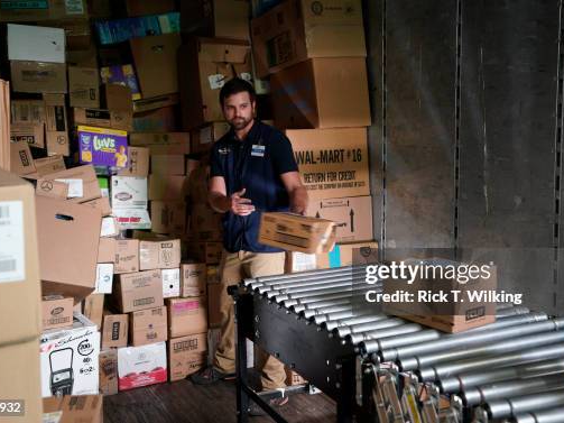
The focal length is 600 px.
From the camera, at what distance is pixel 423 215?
9.36ft

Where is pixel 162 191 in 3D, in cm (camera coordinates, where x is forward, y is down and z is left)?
(358, -12, 71)

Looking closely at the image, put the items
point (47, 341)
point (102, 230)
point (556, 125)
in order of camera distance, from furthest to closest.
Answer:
point (102, 230), point (47, 341), point (556, 125)

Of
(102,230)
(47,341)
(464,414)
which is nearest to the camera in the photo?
(464,414)

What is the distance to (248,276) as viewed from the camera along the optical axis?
9.70ft

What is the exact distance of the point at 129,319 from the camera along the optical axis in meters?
3.29

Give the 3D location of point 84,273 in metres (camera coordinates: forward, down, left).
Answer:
(2.65, 0.27, 0.86)

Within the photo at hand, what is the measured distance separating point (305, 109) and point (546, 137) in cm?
138

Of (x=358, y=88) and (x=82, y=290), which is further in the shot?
(x=358, y=88)

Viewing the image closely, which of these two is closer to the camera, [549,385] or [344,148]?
[549,385]

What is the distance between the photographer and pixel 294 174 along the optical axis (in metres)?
2.82

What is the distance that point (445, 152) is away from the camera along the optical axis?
2681 mm

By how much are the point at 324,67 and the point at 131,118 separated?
3.98 feet

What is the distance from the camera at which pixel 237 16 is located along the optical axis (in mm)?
3719

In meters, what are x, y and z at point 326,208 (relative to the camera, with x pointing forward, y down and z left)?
(3.16, -0.02, -0.24)

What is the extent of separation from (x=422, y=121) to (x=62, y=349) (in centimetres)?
194

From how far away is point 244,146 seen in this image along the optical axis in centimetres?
291

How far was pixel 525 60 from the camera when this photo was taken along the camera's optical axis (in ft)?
7.34

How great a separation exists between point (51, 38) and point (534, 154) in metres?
2.61

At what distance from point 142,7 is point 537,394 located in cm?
360

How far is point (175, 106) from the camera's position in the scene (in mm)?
4018

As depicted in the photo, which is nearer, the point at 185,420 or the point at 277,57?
the point at 185,420

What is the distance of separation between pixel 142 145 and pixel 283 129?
870 millimetres
